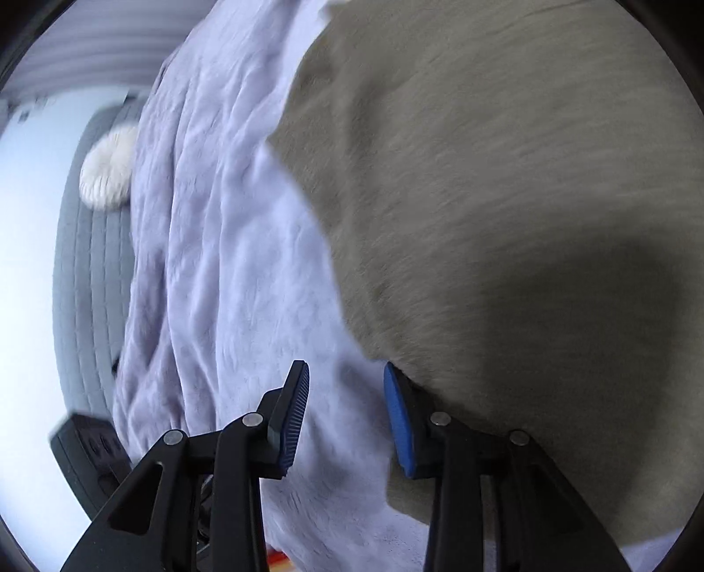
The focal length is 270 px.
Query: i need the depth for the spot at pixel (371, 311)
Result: Approx. 117 millimetres.
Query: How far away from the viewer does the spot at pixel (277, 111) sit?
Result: Approx. 167 millimetres.
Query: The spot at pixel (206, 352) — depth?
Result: Approx. 305 millimetres.
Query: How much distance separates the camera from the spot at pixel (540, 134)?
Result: Approx. 52 millimetres.
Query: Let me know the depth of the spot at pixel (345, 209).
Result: Approx. 124 millimetres.
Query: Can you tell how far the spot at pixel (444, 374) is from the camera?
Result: Approx. 93 millimetres.
